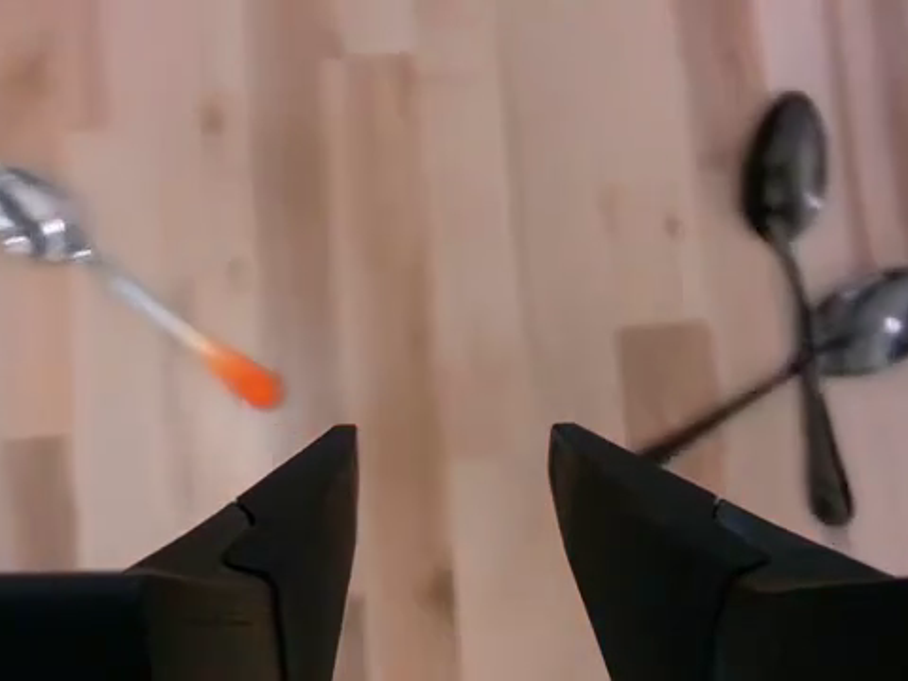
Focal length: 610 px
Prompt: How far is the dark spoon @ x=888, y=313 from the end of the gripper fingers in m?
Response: around 0.274 m

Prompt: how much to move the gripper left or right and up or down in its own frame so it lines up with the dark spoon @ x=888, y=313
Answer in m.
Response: 0.213 m right, 0.024 m down

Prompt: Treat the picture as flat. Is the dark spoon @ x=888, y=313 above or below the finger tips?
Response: above

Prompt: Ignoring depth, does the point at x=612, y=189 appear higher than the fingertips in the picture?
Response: yes

